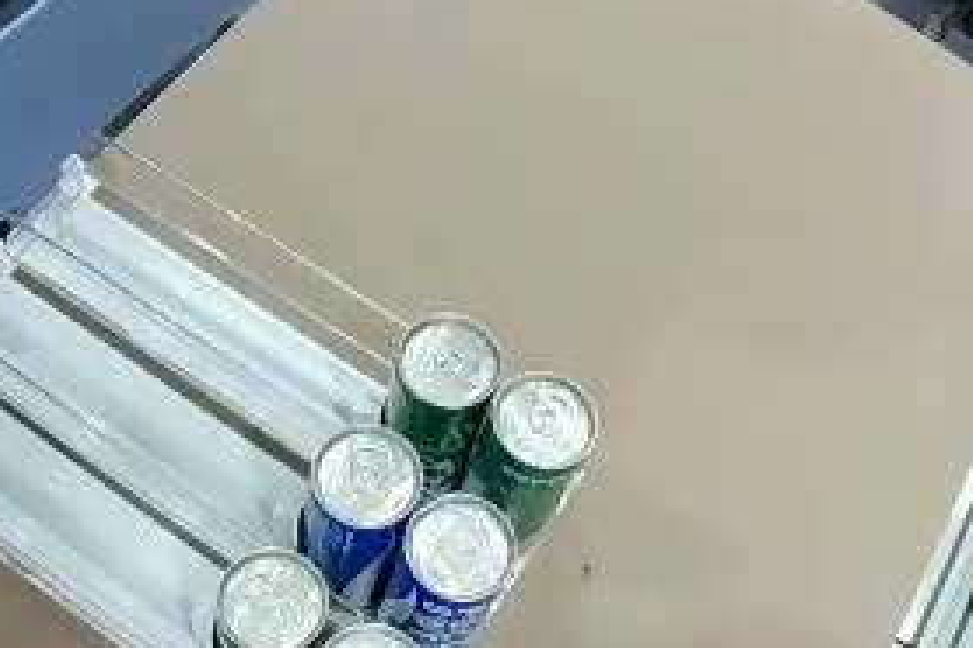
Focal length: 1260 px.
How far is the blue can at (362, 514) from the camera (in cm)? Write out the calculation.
Physical span ≈ 4.5 cm
Edges: (310, 492), (399, 531)
Apparent span = √((399 - 310)² + (531 - 492)²) = 97 px
Distance = focal length · physical span / apparent span = 1260 · 4.5 / 97 = 58.5 cm
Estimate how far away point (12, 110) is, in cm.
50.2
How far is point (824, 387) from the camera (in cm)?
78.9
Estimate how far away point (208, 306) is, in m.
0.766
